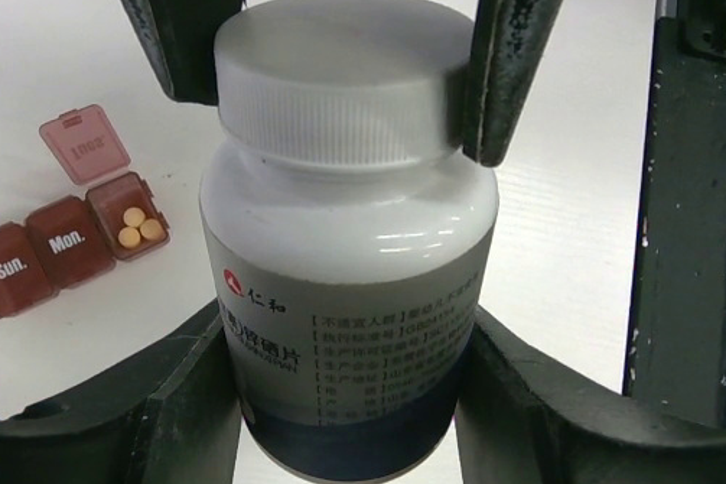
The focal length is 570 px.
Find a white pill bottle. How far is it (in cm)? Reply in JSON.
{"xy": [347, 213], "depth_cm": 7.6}
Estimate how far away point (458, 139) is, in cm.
7.7
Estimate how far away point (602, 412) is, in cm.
7.5
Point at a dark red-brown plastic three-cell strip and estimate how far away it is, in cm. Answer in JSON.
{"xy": [71, 242], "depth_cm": 26.0}
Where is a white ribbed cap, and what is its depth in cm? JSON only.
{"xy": [338, 80], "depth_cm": 6.7}
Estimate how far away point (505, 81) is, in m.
0.064
